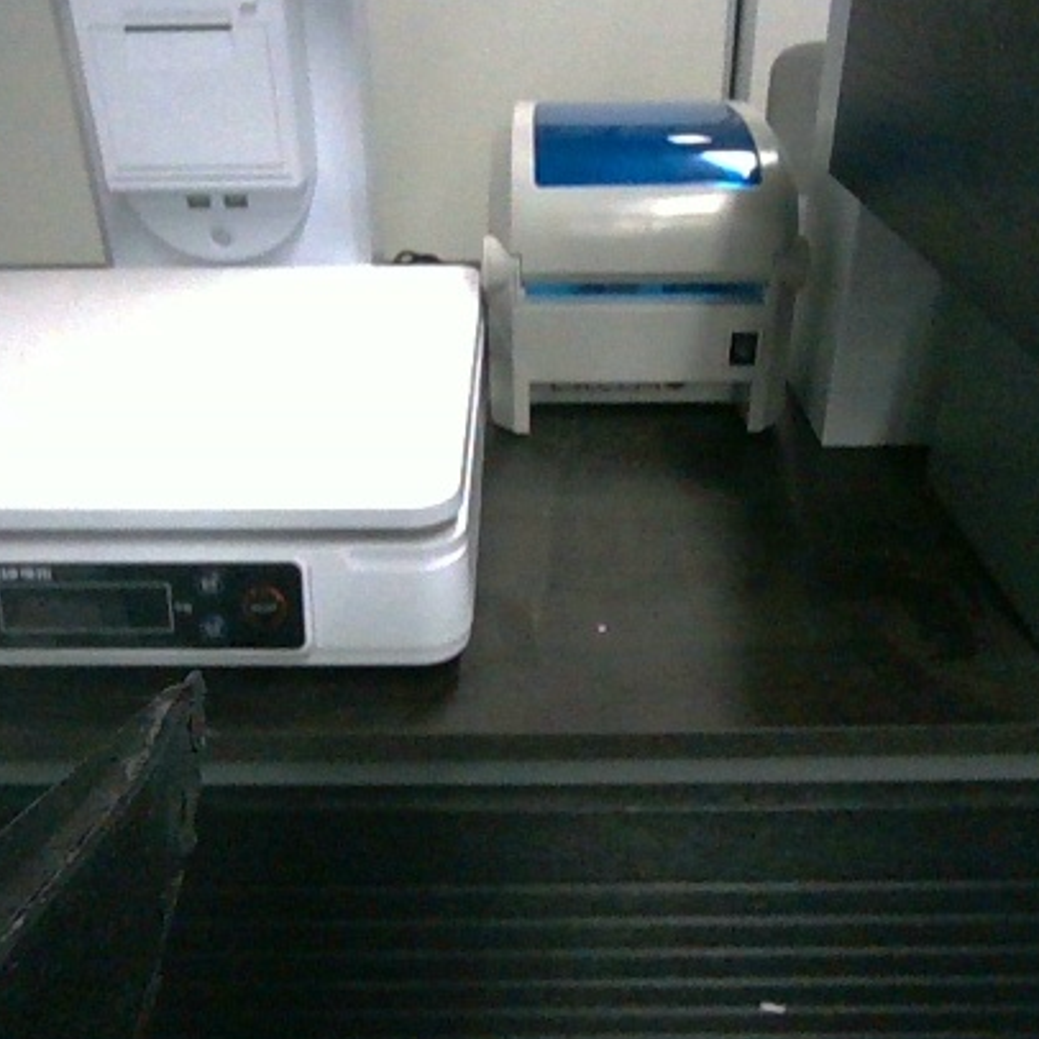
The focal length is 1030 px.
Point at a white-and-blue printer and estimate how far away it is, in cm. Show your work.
Position in the image: (641, 257)
Opposite edges: (482, 269), (802, 264)
Span in the image = √((802 - 482)² + (269 - 264)²) = 320 px
True span ≈ 17.8 cm
Depth = focal length × true span / span in the image = 1030 × 17.8 / 320 = 57.3 cm
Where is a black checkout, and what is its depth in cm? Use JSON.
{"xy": [705, 564], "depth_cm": 50.8}
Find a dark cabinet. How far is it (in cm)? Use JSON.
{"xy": [1037, 101], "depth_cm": 31.1}
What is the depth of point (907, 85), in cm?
43.6
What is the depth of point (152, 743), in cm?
8.8
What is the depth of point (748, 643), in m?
0.46
